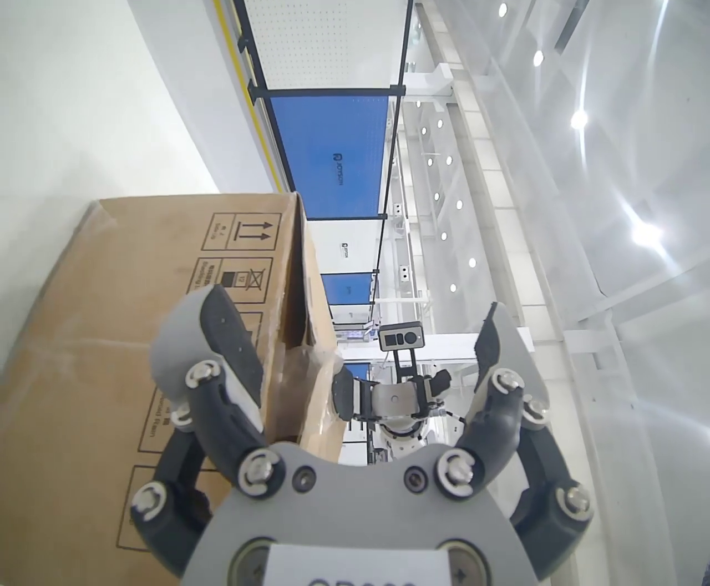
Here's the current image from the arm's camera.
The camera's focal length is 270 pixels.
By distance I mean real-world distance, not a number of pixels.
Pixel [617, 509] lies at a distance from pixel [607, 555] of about 82 cm.
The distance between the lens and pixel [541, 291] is 470 cm.
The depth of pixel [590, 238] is 391 cm.
